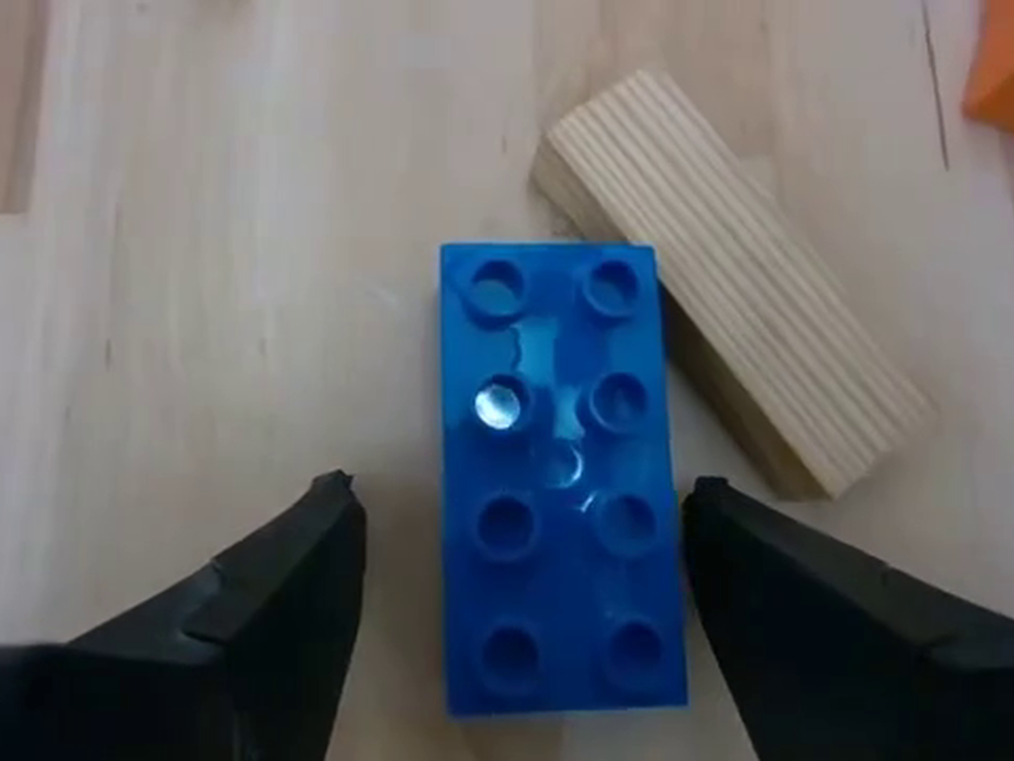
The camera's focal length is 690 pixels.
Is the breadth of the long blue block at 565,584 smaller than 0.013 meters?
No.
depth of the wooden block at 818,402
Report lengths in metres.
Roughly 0.103 meters.
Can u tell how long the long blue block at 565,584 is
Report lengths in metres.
Roughly 0.061 meters.
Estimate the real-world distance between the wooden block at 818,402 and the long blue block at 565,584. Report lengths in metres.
Roughly 0.049 meters.
